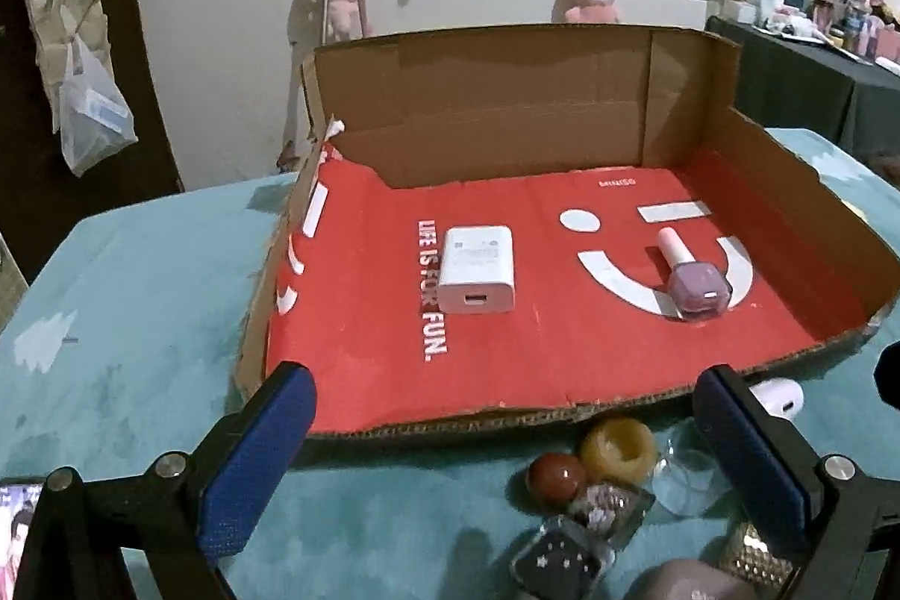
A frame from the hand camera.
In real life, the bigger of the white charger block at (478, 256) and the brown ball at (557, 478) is the white charger block.
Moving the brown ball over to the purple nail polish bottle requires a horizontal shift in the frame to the right.
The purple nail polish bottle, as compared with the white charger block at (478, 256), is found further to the right in the image.
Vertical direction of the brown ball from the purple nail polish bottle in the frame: down
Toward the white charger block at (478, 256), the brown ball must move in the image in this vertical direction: up.
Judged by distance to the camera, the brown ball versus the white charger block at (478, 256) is closer.
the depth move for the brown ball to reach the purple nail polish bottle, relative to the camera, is farther
